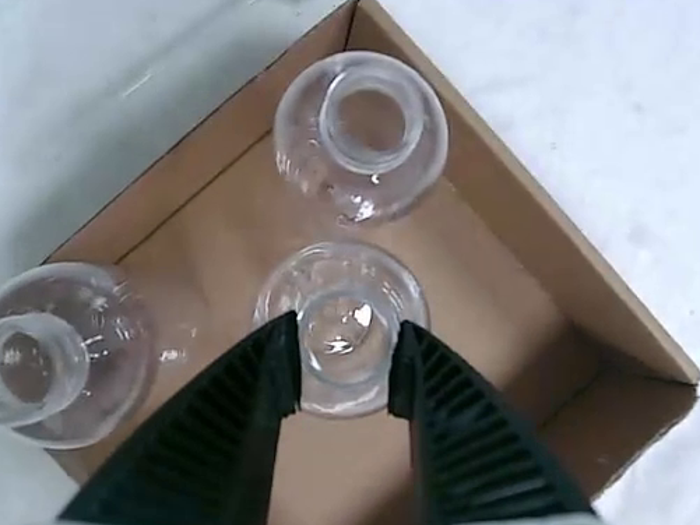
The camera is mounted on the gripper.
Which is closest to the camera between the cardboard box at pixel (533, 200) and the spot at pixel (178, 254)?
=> When the cardboard box at pixel (533, 200) and the spot at pixel (178, 254) are compared by distance to the camera, the closer is the cardboard box at pixel (533, 200).
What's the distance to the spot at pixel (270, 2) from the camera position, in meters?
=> The spot at pixel (270, 2) has a depth from the camera of 0.24 m.
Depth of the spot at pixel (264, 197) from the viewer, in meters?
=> The spot at pixel (264, 197) is at a depth of 0.24 m.
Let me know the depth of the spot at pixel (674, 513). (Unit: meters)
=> Measured from the camera, the spot at pixel (674, 513) is 0.24 m away.
